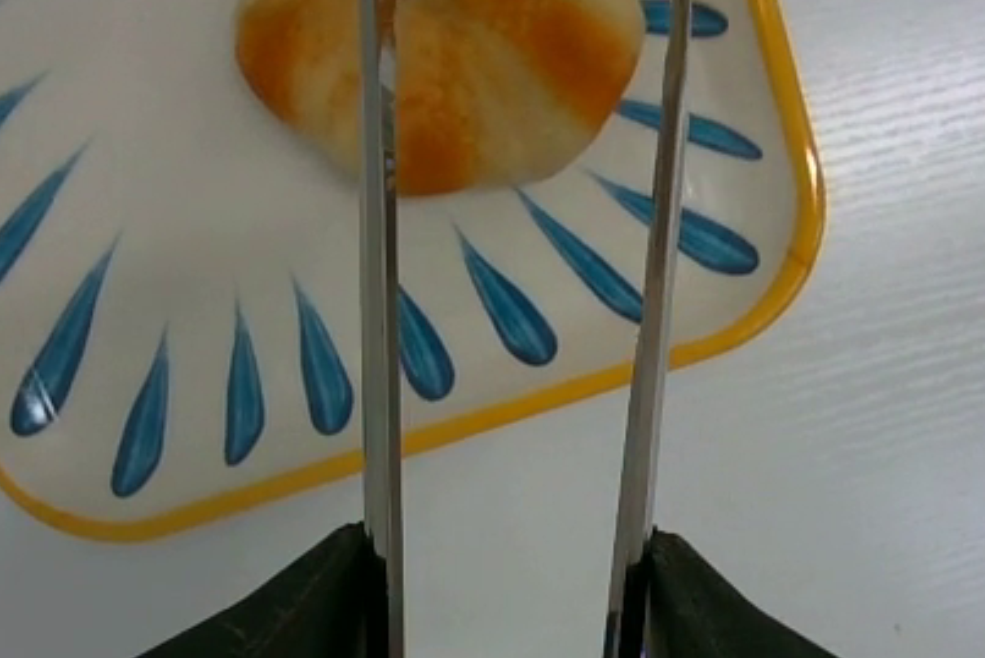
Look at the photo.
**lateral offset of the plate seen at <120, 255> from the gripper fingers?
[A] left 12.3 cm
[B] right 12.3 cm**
[A] left 12.3 cm

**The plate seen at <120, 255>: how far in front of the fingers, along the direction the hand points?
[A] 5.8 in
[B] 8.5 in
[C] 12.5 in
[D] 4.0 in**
[A] 5.8 in

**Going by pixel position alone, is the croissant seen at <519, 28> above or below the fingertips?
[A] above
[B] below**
[A] above

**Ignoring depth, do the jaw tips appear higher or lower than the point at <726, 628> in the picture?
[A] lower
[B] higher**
[B] higher

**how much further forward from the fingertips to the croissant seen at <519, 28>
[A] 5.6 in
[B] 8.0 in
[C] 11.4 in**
[A] 5.6 in

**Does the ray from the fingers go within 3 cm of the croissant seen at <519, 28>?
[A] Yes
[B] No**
[A] Yes

